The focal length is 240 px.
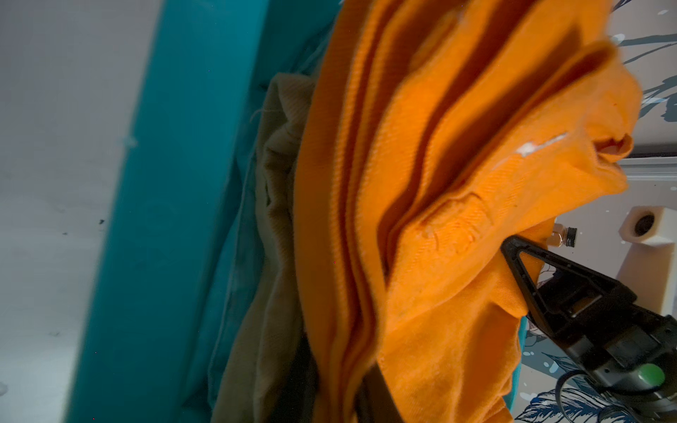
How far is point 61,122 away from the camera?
9.8 centimetres

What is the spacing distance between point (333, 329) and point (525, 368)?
85.7 cm

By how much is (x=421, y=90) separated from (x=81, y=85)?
13.8 cm

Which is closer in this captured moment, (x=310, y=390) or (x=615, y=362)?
(x=310, y=390)

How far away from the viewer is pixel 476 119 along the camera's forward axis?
0.235ft

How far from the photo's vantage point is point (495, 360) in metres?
0.196

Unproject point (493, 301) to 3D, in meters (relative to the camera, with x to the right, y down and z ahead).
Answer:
(0.139, 0.077, 0.208)

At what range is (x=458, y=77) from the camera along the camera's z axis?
0.065m

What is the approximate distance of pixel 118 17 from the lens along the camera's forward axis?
0.106m

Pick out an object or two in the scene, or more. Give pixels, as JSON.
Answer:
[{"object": "tan pants", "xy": [278, 183]}]

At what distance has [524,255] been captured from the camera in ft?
0.708

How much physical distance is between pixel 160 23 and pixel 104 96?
0.139 ft

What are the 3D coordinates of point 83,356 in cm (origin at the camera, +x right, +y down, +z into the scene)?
(-11.7, 6.5, 11.0)

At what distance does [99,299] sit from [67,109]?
8.0cm

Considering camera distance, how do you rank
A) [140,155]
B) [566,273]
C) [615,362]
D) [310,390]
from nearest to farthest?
[310,390], [140,155], [615,362], [566,273]

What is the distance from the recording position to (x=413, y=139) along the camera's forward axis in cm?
6.7

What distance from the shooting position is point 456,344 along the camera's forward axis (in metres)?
0.170

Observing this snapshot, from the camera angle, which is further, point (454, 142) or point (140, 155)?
point (140, 155)
